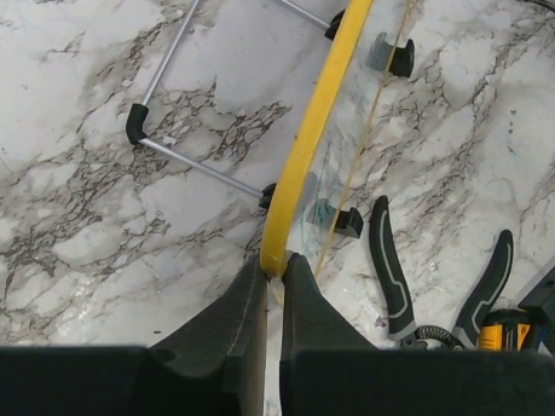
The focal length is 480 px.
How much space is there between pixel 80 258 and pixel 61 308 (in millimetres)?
31

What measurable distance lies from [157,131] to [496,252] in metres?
0.275

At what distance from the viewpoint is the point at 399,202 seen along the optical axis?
1.180ft

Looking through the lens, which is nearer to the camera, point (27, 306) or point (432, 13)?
point (27, 306)

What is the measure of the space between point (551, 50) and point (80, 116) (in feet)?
1.359

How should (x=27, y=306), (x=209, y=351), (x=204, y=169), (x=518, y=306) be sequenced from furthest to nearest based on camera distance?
(x=518, y=306)
(x=204, y=169)
(x=27, y=306)
(x=209, y=351)

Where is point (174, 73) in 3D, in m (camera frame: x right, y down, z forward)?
(-0.070, -0.093, 0.329)

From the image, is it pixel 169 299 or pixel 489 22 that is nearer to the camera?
pixel 169 299

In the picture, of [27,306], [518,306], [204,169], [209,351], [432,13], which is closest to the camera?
[209,351]

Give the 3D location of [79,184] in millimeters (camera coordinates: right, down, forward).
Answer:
(-123, -15, 300)

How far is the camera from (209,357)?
7.4cm

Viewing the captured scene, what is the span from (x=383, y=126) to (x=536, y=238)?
0.539 feet

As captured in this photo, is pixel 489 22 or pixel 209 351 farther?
pixel 489 22

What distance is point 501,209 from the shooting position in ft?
1.260

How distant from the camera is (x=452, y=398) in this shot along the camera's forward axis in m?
0.032

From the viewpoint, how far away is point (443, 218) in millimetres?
368

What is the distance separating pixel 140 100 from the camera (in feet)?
1.049

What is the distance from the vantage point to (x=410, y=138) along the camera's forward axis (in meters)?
0.372

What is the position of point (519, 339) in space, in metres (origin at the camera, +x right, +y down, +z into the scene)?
(0.183, 0.099, 0.348)

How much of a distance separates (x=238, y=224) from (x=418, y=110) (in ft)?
0.578

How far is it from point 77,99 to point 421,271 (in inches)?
10.57

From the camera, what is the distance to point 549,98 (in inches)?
16.53

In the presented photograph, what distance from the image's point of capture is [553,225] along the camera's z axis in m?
0.397
